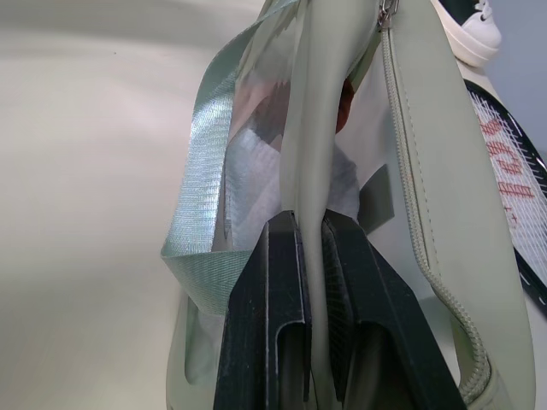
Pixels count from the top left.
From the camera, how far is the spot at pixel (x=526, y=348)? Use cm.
7.3
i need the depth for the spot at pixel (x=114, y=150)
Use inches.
8.6
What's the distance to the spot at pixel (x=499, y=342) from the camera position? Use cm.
7.1
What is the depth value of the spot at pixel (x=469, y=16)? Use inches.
22.0
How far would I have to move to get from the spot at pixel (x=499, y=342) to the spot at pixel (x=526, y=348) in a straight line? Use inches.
0.3
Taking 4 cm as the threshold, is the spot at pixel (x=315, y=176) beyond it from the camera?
Yes.
